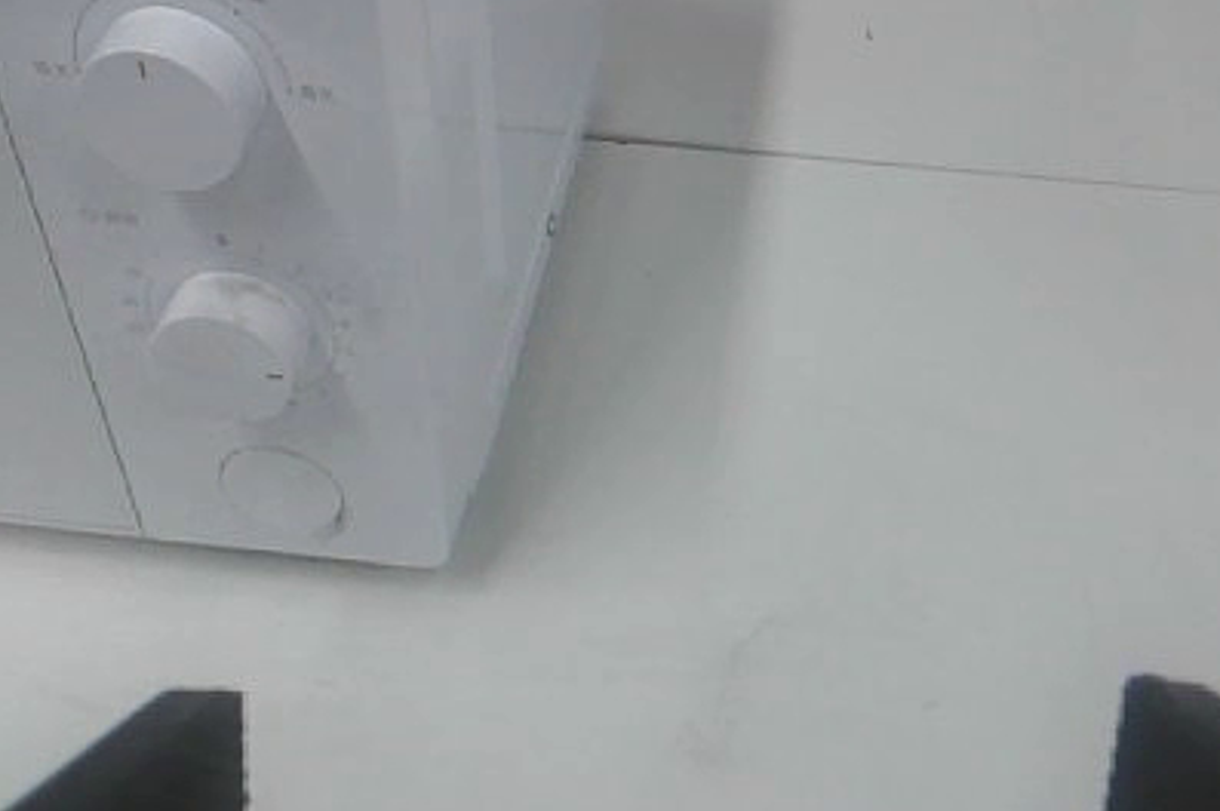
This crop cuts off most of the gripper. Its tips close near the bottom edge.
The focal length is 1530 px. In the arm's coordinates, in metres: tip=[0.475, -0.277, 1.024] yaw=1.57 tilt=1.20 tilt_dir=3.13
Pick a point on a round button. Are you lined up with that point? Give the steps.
Round button: pixel (281, 489)
Where the gripper would land if lowered vertically: below the picture
Gap right in the picture ~ -0.099 m
Gap up in the picture ~ 0.234 m
Picture right, in the arm's axes = (cos(yaw), sin(yaw)) = (cos(1.57), sin(1.57)) = (0.001, 1.000)
Picture up, in the arm's axes = (-sin(yaw), cos(yaw)) = (-1.000, 0.001)
Move = gap right * picture right + gap up * picture up = -0.099 * (0.001, 1.000) + 0.234 * (-1.000, 0.001) = (-0.234, -0.099) m
Goal = tip + move = (0.475, -0.277) + (-0.234, -0.099) = (0.241, -0.376) m
Length of the move = sqrt((-0.234)**2 + (-0.099)**2) = 0.254 m
Lined up (within 0.02 m)? 0.254 >= 0.02, so no
